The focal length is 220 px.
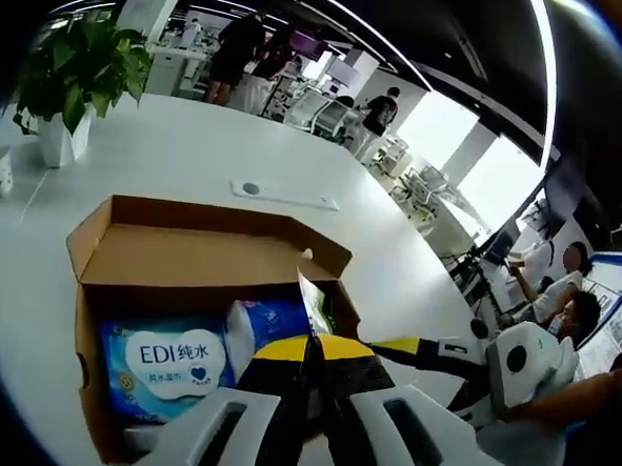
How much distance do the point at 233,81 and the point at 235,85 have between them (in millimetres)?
90

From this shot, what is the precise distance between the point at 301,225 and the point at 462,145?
211.06 inches

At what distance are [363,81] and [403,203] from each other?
4.305 meters

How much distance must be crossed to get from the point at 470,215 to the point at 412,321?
4.697m

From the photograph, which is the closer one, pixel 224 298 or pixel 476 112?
pixel 224 298

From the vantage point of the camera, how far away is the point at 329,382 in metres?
0.064

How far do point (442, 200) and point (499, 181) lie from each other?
117.17 inches

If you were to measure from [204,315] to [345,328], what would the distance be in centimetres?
16.4

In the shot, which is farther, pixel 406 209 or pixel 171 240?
pixel 406 209

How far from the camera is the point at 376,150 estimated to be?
155.91 inches

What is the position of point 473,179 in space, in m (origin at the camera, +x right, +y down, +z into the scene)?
(3.537, -1.197, 3.822)

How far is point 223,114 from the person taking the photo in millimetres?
728

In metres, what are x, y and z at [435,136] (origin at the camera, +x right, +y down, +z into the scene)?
(2.956, -2.336, 4.362)

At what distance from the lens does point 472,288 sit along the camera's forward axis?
1.603m

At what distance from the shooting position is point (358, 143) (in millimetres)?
3516

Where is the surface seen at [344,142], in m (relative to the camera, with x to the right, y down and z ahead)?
(0.609, -1.655, 3.802)

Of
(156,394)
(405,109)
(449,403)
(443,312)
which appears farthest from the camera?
(405,109)

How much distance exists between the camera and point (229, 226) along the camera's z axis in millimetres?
331

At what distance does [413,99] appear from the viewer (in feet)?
15.345

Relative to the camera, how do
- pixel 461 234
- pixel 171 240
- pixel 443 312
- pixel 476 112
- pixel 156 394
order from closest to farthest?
pixel 156 394 → pixel 171 240 → pixel 443 312 → pixel 461 234 → pixel 476 112

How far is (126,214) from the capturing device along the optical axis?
8.98 inches

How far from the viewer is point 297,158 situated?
2.386 ft

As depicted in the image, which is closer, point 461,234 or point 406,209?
point 461,234
